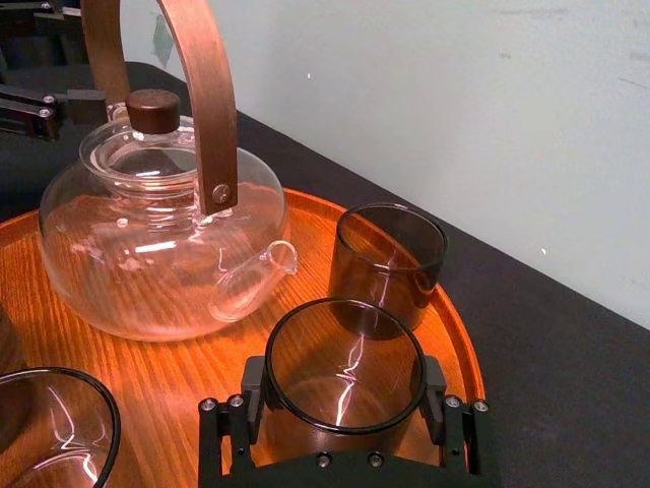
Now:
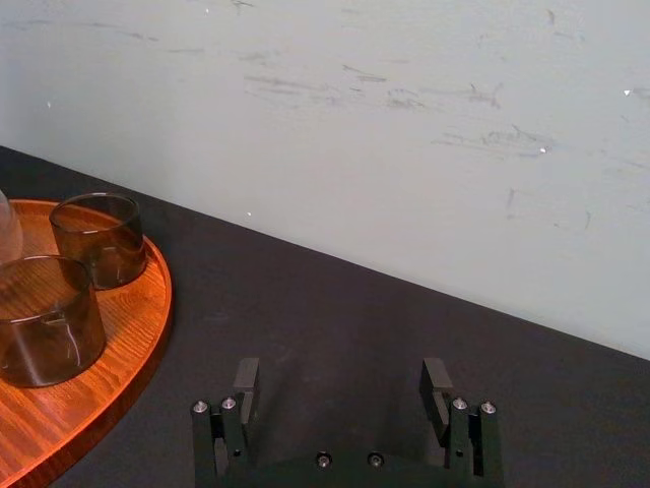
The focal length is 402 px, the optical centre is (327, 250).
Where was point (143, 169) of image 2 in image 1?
[402, 164]
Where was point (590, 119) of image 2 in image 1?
out of view
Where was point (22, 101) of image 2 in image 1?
[282, 70]
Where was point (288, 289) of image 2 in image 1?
[632, 398]
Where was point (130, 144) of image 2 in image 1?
[395, 132]
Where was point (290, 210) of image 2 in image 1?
[623, 263]
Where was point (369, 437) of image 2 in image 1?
out of view
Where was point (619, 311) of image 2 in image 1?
out of view
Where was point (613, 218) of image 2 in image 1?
out of view
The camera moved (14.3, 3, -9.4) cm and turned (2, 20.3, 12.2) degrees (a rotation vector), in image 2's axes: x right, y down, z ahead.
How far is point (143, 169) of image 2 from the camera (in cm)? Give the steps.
Match in image 1: (402, 164)
Lens distortion: small
With the camera's turn undone = (402, 164) rotated by (-2, -20.3, -12.2) degrees = (241, 180)
Parallax in x = 241 - 143 = 98 px
Pixels from centre = 241 - 327 = -86 px
Depth = (focal length * move right - pixels from centre * move ahead) / parallax = (402 * 14.3 - (-86) * (-9.4)) / 98 = (5748.6 - 808.4) / 98 = 4940.2 / 98 = 50.4 cm
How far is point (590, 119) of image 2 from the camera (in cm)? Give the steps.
Match in image 1: out of view, so can't triangulate
Estimated depth: about 30.6 cm
